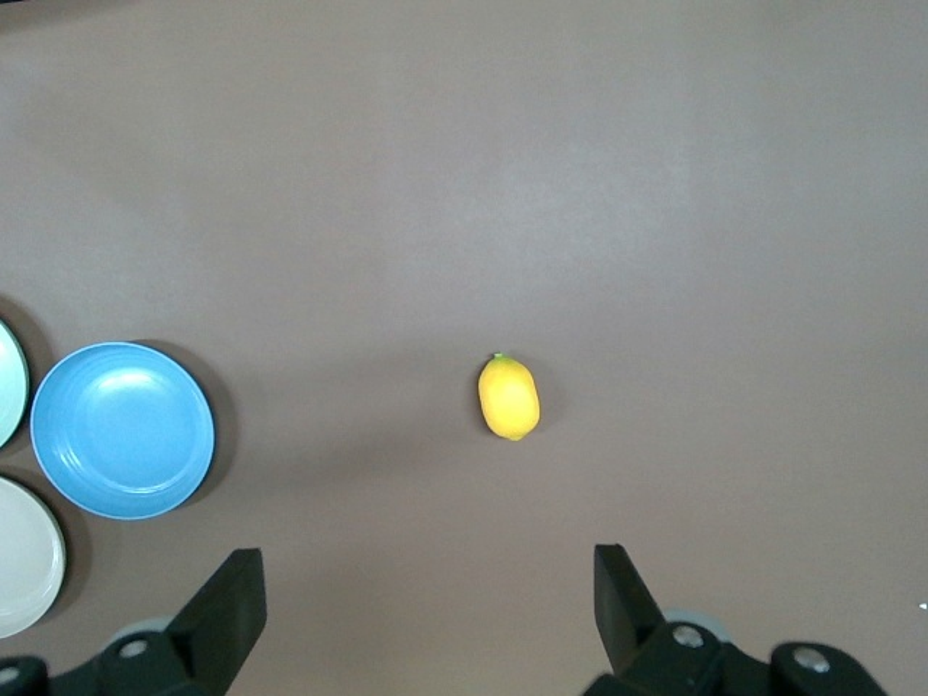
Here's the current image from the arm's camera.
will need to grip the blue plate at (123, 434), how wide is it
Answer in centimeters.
About 19.3 centimeters.

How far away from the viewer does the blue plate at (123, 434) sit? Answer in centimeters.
About 61.3 centimeters.

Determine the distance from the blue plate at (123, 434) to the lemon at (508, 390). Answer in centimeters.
About 42.6 centimeters.

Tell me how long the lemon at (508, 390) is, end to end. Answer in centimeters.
About 9.0 centimeters.

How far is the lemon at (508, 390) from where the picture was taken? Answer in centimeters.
About 55.3 centimeters.

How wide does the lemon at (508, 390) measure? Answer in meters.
About 0.057 meters.

